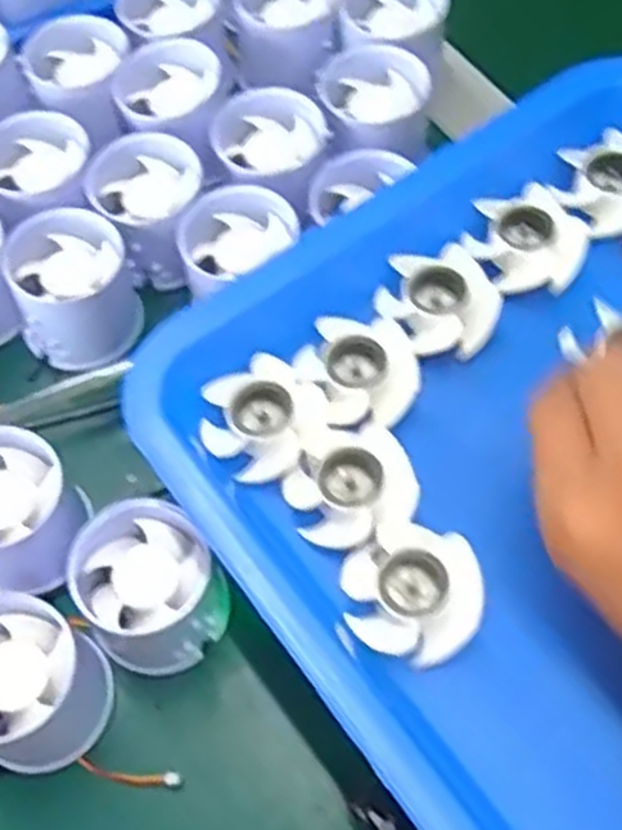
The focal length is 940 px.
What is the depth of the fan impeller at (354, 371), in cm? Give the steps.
Edges: (296, 368), (420, 369)
Actual span ≈ 4.5 cm
Apparent span = √((420 - 296)² + (369 - 368)²) = 124 px
Distance from the camera = focal length × actual span / apparent span = 940 × 4.5 / 124 = 34.1 cm
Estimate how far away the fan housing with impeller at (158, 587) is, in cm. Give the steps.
Edges: (99, 512), (197, 663)
Actual span ≈ 7.0 cm
Apparent span = √((197 - 99)² + (663 - 512)²) = 180 px
Distance from the camera = focal length × actual span / apparent span = 940 × 7.0 / 180 = 36.6 cm
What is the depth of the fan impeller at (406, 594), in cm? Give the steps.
Edges: (416, 523), (417, 668)
Actual span ≈ 4.7 cm
Apparent span = √((417 - 416)² + (668 - 523)²) = 145 px
Distance from the camera = focal length × actual span / apparent span = 940 × 4.7 / 145 = 30.5 cm
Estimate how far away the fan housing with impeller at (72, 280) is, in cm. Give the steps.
Edges: (47, 209), (96, 367)
Actual span ≈ 7.6 cm
Apparent span = √((96 - 47)² + (367 - 209)²) = 165 px
Distance from the camera = focal length × actual span / apparent span = 940 × 7.6 / 165 = 43.3 cm
